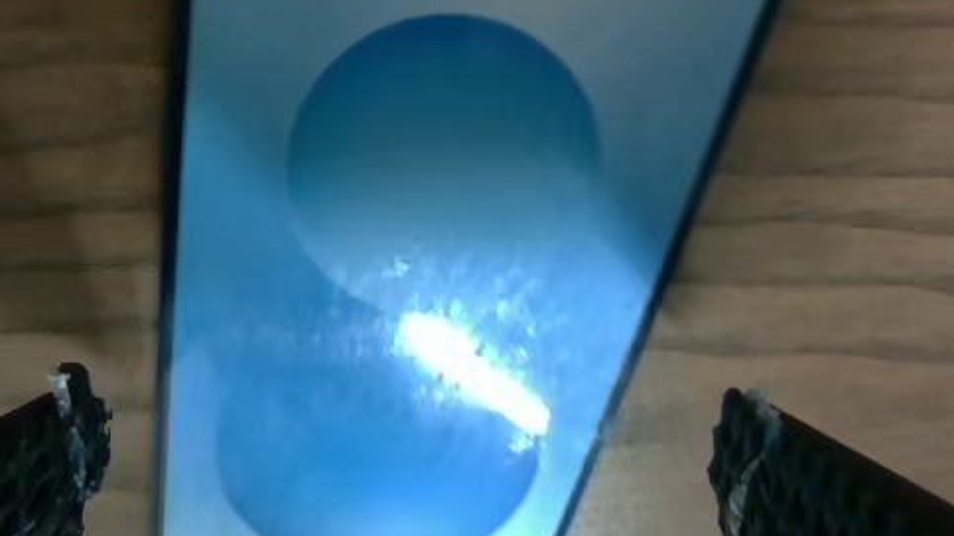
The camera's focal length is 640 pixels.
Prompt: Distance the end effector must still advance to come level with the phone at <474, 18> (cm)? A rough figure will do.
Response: 2 centimeters

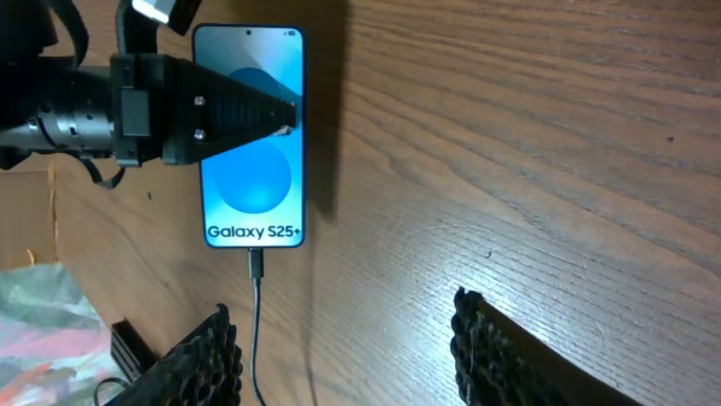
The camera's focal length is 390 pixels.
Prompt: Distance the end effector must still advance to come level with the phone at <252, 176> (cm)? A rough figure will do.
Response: 19 centimeters

